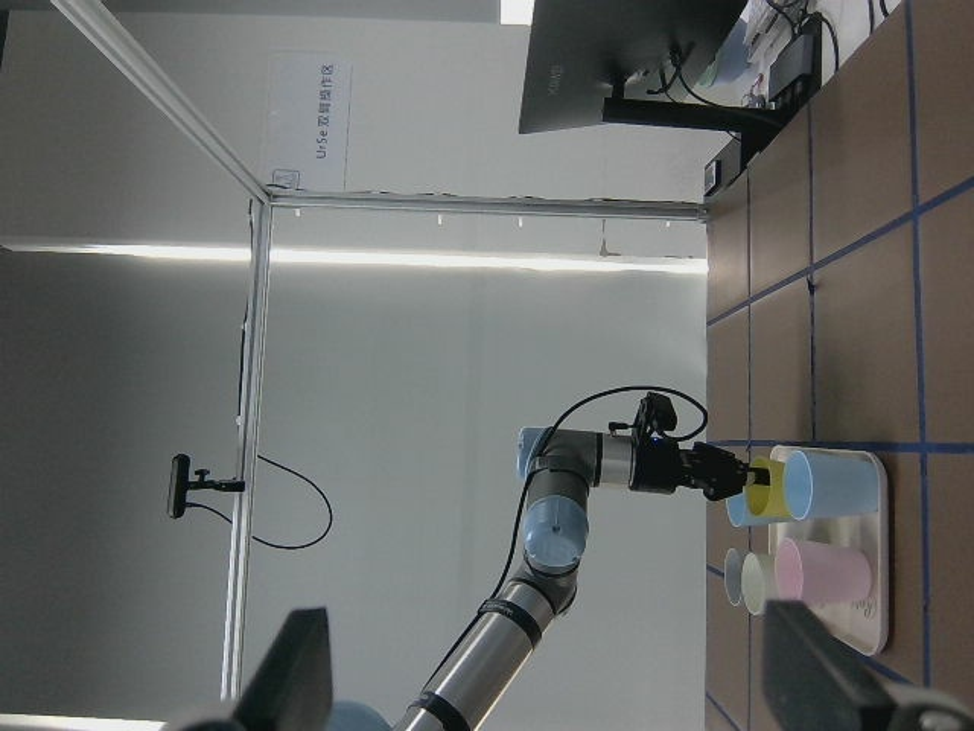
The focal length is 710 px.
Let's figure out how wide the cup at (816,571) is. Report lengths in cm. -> 6.5
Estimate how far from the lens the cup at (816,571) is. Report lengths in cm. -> 76.8
